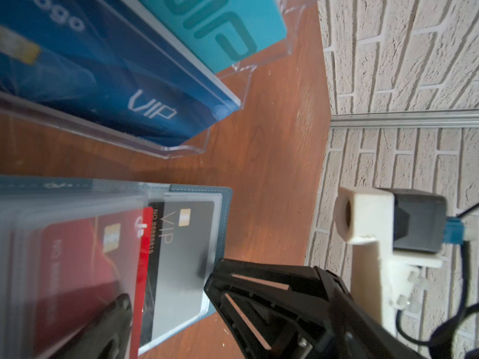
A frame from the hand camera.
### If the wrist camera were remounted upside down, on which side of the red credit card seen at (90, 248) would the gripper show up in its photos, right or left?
Left

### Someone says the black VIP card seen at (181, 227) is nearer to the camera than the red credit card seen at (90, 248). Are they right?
No

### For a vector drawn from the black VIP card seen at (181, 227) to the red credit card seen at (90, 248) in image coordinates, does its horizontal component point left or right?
Left

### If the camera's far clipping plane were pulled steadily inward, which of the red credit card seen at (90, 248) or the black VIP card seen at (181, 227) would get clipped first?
The black VIP card

